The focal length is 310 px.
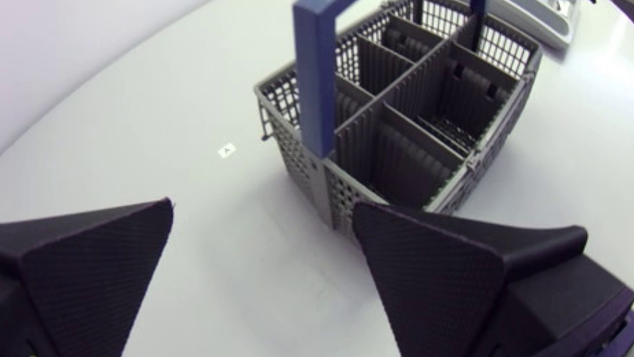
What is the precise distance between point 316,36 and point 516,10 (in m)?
0.457

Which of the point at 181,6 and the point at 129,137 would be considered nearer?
the point at 129,137

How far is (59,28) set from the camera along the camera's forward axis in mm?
366

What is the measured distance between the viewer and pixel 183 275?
10.48 inches

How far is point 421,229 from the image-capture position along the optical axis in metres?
0.072

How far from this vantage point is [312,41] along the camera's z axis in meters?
0.121

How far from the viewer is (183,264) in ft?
0.894

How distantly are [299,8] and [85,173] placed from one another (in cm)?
39.0

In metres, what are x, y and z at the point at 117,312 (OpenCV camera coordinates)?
(-0.048, 0.037, 0.062)

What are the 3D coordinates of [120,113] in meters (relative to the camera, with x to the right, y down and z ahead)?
(-0.298, -0.093, 0.398)

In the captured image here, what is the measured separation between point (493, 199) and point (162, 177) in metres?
0.356

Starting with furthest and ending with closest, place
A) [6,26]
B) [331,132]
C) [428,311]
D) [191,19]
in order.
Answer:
[191,19] > [6,26] > [331,132] > [428,311]

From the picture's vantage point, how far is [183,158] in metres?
0.339

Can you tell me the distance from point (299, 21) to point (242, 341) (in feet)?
0.788

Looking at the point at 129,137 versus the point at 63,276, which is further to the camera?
the point at 129,137

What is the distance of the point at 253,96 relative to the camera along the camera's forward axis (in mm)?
379

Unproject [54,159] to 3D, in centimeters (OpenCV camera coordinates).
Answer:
(-41.0, -1.2, 36.3)

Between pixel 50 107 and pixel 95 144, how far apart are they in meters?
0.236

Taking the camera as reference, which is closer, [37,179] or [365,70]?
[365,70]

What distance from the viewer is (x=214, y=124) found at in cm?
36.1

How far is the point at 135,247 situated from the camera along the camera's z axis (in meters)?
0.071

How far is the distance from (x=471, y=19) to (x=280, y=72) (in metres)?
0.188

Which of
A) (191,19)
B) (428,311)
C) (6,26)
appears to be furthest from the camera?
(191,19)
